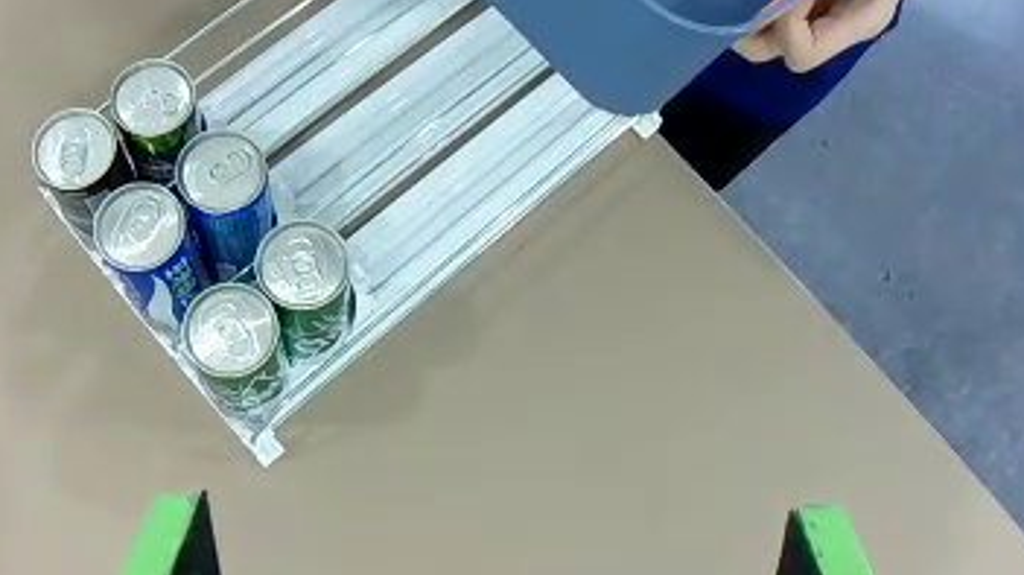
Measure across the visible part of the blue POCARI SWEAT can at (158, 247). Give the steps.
Real size ≈ 4.6 cm
Edges: (118, 276), (185, 229)
Size in the image = √((185 − 118)² + (276 − 229)²) = 82 px
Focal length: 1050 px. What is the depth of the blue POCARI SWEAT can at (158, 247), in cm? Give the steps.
Distance = focal length × real size / size in the image = 1050 × 4.6 / 82 = 58.9 cm
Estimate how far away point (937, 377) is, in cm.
173.1
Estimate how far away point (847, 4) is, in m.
0.496
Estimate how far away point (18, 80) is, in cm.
72.9
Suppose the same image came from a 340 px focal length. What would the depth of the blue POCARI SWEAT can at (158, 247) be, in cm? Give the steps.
Distance = focal length × real size / size in the image = 340 × 4.6 / 82 = 19.1 cm
